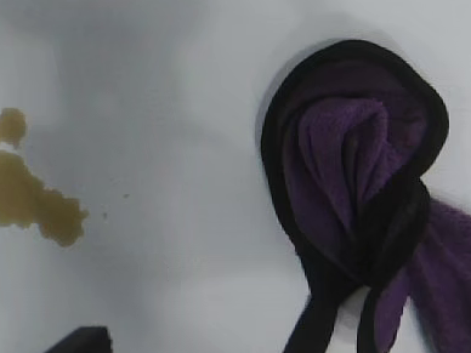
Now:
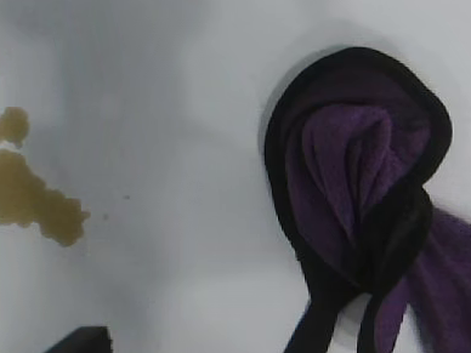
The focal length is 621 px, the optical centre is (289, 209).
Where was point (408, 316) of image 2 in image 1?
[408, 308]
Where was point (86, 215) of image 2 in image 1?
[85, 214]
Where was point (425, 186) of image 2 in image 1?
[423, 177]
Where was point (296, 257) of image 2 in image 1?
[295, 252]
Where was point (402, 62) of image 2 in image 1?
[398, 54]
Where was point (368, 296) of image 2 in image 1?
[367, 289]
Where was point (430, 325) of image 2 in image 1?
[430, 317]
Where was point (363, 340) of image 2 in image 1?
[363, 333]
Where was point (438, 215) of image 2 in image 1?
[436, 206]
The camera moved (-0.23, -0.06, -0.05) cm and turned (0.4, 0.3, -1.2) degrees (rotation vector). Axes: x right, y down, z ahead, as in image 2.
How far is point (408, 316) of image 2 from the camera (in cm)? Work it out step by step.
Match in image 1: (408, 308)
Lens distortion: small
Corrected for the turn = (408, 308) rotated by (-0.4, -0.3, 1.2) degrees = (403, 315)
Shift in x = 403 − 408 = -5 px, too small to triangulate
Depth by eye ≈ 27.1 cm
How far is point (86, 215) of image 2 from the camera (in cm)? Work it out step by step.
Match in image 1: (85, 214)
Lens distortion: small
Corrected for the turn = (85, 214) rotated by (-0.4, -0.3, 1.2) degrees = (81, 214)
Shift in x = 81 − 86 = -5 px, too small to triangulate
Depth by eye ≈ 30.5 cm
